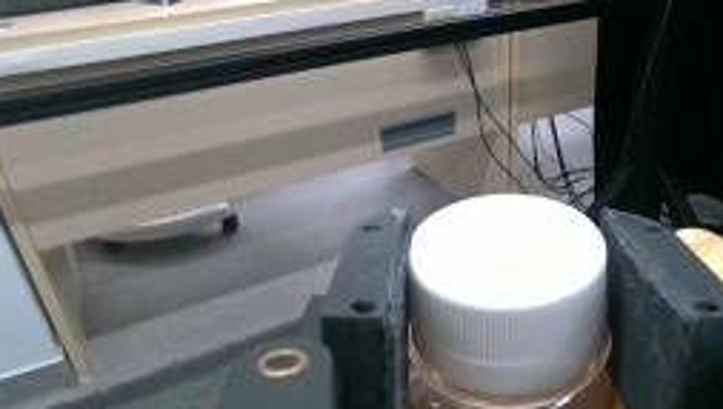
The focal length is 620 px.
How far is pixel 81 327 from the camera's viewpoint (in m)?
1.591

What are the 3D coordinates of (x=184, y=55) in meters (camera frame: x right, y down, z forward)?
(-0.339, -0.289, 1.274)

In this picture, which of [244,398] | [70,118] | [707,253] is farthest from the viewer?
[70,118]

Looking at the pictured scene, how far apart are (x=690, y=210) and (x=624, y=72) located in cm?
39.3

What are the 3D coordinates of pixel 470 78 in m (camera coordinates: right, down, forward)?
(0.284, -0.324, 1.592)

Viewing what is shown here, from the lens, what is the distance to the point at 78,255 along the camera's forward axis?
6.420ft

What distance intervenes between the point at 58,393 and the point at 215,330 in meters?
0.349

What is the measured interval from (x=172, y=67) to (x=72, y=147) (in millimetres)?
425

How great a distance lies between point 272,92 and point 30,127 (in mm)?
465

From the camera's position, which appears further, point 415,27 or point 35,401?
point 35,401

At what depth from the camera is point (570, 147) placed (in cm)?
196.4

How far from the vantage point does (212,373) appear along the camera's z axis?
1.432m

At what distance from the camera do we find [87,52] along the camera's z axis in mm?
1194

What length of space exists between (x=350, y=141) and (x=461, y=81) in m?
0.330

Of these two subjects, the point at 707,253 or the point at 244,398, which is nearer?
the point at 244,398

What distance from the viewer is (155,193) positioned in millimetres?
1398

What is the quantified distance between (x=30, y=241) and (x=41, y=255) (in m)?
0.053

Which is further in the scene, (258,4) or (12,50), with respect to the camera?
(258,4)

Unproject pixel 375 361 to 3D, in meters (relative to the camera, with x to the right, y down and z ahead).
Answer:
(0.002, 0.018, 0.072)

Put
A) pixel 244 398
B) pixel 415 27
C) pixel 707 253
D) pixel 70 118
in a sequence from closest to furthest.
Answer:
pixel 244 398
pixel 707 253
pixel 415 27
pixel 70 118

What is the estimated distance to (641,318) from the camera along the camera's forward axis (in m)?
0.075

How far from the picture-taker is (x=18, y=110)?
36.37 inches

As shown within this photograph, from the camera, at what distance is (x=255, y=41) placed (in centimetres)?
130.8
